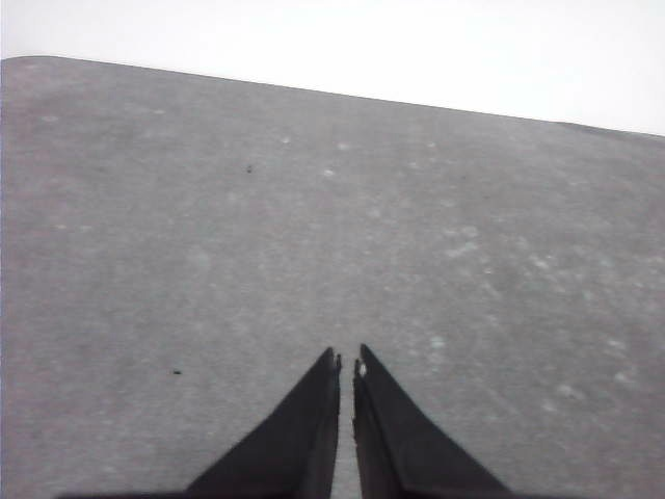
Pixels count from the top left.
farther from lens, the spot at pixel (462, 156) or the spot at pixel (576, 360):
The spot at pixel (462, 156).
line length the spot at pixel (339, 301) to the spot at pixel (471, 58):
513 millimeters.
camera-to-spot at pixel (45, 484) distance:
192 millimeters.
nearer the camera, the spot at pixel (339, 301) or the spot at pixel (142, 420):
The spot at pixel (142, 420).
